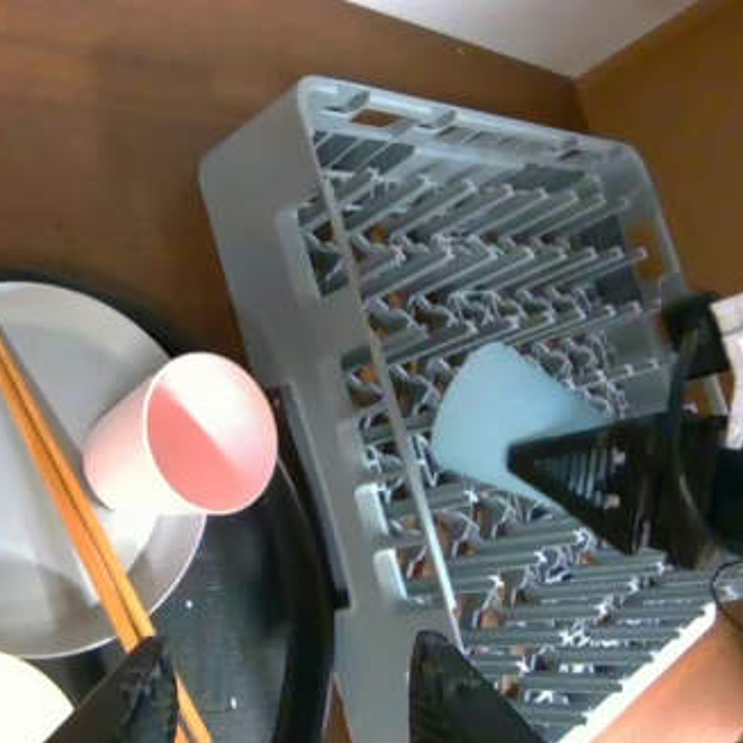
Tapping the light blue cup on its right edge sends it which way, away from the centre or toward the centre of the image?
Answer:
Toward the centre.
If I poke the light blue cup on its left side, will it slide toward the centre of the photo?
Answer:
No.
